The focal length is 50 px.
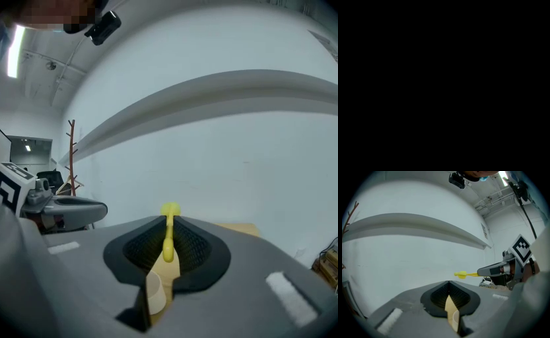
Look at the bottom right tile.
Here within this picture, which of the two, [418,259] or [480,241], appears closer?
[418,259]

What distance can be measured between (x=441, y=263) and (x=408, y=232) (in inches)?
19.70

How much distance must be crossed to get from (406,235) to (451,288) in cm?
58.9

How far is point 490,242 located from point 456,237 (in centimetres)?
181.6

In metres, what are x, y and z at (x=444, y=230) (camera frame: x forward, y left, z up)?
(0.640, 0.027, 0.338)

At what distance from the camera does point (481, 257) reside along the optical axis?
1.188m

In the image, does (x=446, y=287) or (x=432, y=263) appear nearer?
(x=446, y=287)

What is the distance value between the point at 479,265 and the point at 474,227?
2.992 feet

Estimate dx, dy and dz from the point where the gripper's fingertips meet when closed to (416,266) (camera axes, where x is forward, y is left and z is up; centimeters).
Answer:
(32.8, 30.5, -6.1)

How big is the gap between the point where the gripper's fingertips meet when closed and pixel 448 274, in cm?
54.6

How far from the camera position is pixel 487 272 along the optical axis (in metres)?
0.122

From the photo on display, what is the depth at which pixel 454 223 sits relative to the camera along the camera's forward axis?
547mm

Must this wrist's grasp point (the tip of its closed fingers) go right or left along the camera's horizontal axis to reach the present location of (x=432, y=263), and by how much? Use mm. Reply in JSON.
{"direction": "left", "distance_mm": 165}

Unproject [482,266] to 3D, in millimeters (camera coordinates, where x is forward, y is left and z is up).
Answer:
(1215, -1041, -323)

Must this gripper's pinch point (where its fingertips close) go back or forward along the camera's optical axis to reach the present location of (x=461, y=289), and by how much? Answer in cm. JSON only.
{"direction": "back", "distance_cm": 4.4}

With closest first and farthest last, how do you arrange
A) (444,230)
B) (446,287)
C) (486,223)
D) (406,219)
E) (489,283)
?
(446,287) → (406,219) → (444,230) → (489,283) → (486,223)

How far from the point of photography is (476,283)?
3.284 ft

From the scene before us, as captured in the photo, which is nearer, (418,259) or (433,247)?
(418,259)

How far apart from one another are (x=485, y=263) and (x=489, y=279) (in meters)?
0.488

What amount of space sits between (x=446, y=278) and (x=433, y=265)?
0.821 ft

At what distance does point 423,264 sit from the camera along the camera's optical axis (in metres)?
0.473

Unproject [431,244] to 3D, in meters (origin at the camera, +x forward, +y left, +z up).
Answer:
(0.534, 0.172, 0.120)

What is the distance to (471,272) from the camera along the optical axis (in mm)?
891

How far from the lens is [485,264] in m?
1.323

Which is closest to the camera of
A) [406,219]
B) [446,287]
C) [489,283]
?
[446,287]

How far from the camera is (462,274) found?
0.610 feet

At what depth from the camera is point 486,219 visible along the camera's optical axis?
158.1 centimetres
